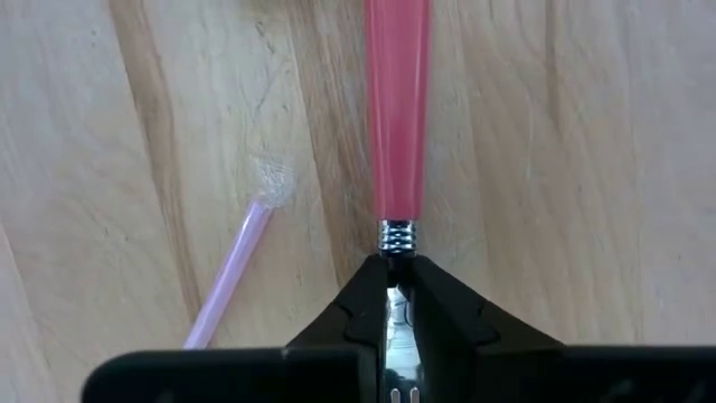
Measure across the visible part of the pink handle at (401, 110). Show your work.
Real size ≈ 1.2 cm
Edge pixels: (369, 110), (424, 110)
Size in pixels = 424 - 369 = 55 px
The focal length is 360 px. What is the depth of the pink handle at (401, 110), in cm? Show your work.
Depth = focal length × real size / size in pixels = 360 × 1.2 / 55 = 7.9 cm
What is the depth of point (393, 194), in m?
0.080
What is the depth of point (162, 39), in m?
0.076
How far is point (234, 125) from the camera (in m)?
0.079
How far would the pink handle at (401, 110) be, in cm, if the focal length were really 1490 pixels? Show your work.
Depth = focal length × real size / size in pixels = 1490 × 1.2 / 55 = 32.5 cm
